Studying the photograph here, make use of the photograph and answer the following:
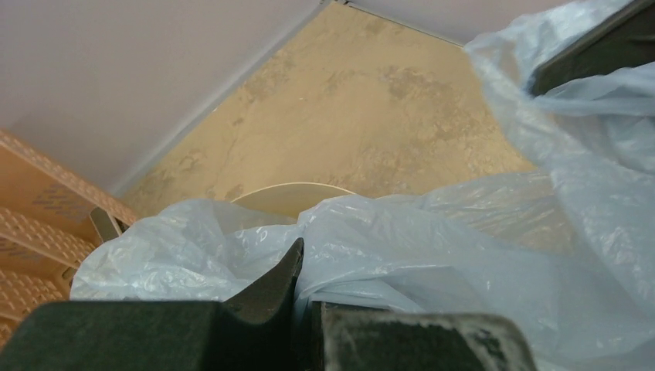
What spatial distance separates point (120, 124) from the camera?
0.587m

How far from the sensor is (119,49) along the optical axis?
20.70 inches

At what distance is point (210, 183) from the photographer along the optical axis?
0.611 metres

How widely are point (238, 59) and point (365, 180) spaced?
404mm

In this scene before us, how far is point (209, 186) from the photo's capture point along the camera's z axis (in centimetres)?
60.8

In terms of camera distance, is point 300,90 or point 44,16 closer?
point 44,16

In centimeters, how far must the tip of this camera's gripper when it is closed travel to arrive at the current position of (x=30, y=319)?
11.8

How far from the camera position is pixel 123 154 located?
0.619 metres

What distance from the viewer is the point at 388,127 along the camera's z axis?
61.7 centimetres

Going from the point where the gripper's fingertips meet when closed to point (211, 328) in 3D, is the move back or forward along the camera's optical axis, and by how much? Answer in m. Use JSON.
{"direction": "back", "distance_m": 0.115}

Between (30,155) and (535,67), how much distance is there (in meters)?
0.510

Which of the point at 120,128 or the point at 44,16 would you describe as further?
the point at 120,128

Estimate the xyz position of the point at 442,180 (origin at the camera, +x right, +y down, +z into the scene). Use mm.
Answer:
(183, -14, 552)

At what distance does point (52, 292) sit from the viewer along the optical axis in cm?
51.5

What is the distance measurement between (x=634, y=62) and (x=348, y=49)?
64.9 cm

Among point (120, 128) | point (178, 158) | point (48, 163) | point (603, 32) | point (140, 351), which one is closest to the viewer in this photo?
point (140, 351)

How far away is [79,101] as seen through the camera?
51.7 cm

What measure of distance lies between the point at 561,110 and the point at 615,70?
0.080ft

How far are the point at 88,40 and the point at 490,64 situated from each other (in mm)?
568

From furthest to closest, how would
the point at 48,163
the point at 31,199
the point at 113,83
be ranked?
the point at 113,83, the point at 31,199, the point at 48,163

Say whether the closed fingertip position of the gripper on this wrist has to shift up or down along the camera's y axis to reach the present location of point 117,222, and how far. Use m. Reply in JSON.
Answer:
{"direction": "down", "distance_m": 0.031}

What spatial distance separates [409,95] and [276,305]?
0.629 meters

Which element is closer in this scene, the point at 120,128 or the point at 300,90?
the point at 120,128

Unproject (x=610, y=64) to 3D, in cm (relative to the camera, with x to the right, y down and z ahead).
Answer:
(11.8, -5.3, 13.9)

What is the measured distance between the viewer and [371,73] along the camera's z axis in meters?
0.686

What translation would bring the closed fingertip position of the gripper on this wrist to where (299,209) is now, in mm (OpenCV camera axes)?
(-24, -5, 167)

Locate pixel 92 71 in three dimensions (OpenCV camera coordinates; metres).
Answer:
(-0.374, -0.183, 0.511)
